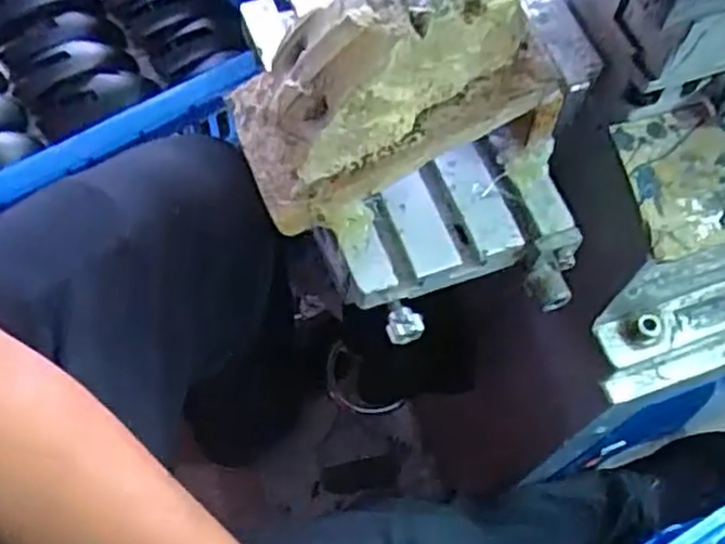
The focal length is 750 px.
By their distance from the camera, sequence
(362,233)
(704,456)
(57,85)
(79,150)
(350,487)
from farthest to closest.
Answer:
(350,487)
(704,456)
(57,85)
(79,150)
(362,233)

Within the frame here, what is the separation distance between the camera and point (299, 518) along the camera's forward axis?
989mm

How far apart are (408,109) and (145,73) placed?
483mm

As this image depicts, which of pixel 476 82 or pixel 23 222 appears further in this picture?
pixel 23 222

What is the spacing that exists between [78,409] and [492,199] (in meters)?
0.243

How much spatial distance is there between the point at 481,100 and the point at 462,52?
2.6cm

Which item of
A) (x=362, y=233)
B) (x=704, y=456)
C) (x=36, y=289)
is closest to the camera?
(x=362, y=233)

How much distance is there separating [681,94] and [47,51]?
57.1cm

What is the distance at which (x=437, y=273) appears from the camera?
0.380 m

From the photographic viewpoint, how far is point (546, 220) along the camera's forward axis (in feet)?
1.299

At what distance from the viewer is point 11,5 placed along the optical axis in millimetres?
758

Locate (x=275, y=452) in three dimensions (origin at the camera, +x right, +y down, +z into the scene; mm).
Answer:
(-118, 245, 994)

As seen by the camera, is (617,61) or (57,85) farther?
(57,85)

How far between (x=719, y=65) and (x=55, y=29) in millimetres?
597

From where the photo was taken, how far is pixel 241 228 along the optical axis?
604mm

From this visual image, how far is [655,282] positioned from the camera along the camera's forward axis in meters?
0.484

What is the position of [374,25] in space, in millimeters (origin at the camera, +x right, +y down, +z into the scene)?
(5, -102, 326)

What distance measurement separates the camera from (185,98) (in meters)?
0.589

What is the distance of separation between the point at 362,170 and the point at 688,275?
25.8 cm

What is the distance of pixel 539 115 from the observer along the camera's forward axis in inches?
14.64

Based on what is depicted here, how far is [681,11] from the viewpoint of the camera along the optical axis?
319mm

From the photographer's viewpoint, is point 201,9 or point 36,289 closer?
point 36,289

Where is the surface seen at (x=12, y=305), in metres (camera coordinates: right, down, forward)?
(-0.229, 0.022, 0.488)
